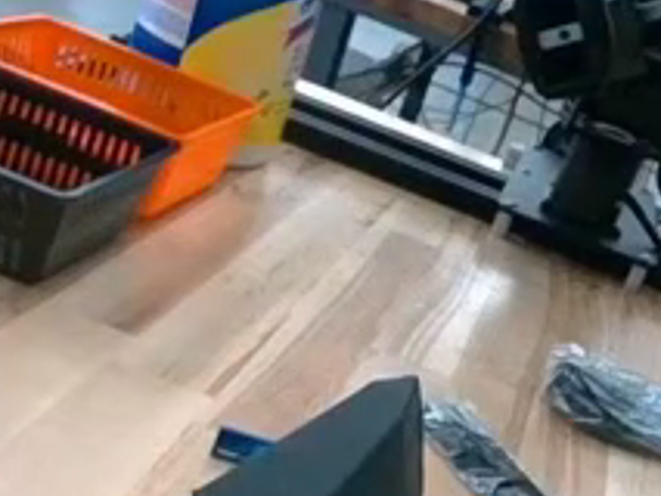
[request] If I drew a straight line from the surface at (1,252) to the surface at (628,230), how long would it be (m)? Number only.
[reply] 0.469
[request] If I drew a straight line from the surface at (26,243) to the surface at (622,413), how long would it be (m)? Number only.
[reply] 0.297
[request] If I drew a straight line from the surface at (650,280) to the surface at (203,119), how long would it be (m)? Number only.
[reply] 0.347
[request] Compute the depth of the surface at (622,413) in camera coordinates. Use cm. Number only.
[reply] 51.3
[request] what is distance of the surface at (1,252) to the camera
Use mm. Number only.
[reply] 475
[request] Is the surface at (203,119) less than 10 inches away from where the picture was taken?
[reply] no
